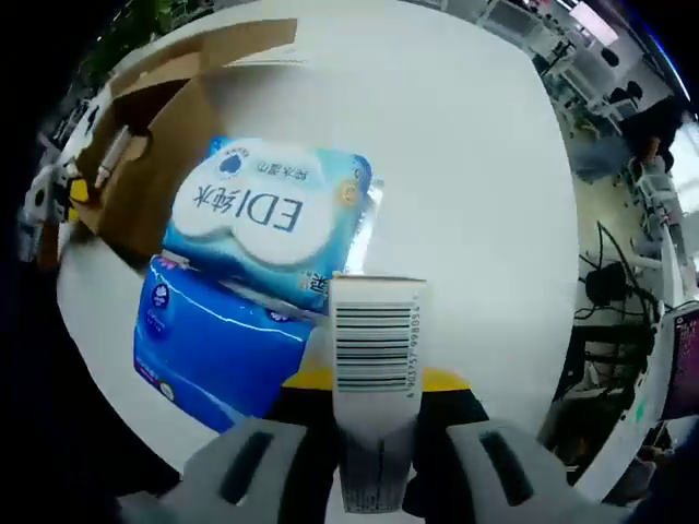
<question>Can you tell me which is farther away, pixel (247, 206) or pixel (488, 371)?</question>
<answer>pixel (488, 371)</answer>
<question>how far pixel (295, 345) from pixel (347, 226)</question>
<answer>2.7 inches</answer>
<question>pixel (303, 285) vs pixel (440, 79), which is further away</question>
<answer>pixel (440, 79)</answer>
